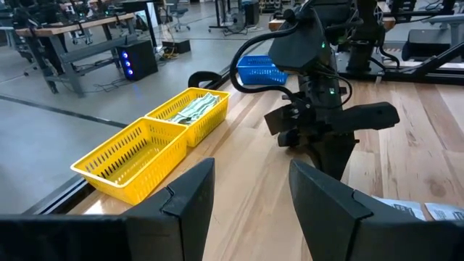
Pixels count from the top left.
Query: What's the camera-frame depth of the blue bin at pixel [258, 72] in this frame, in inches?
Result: 26.3 in
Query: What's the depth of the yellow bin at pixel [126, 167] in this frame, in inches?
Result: 16.3 in
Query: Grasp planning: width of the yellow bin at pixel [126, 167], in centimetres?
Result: 16.3 cm
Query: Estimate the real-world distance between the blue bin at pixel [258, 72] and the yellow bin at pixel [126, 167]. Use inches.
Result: 17.0 in
